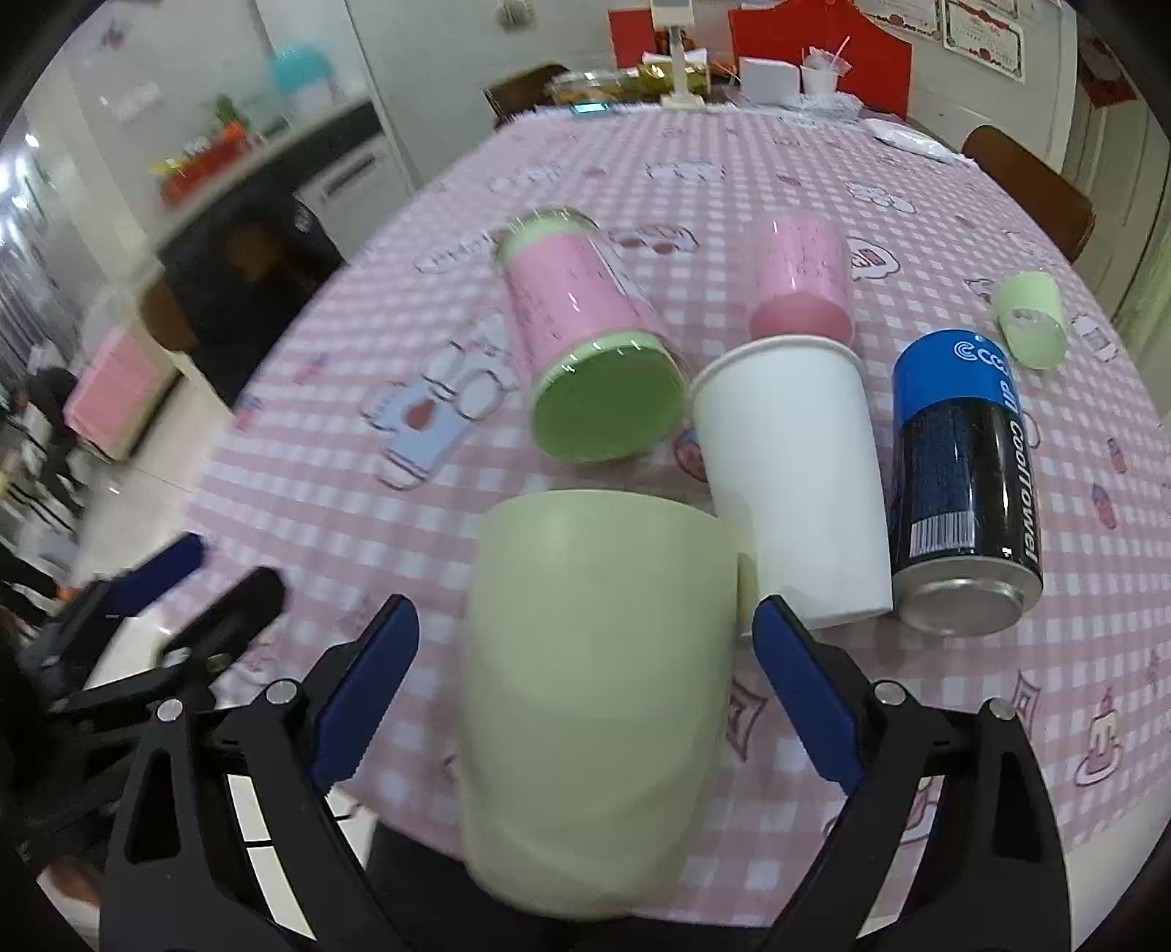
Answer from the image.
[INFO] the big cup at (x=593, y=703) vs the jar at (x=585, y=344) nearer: big cup
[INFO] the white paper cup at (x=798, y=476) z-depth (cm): 12.3
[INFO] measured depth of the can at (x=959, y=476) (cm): 11.1
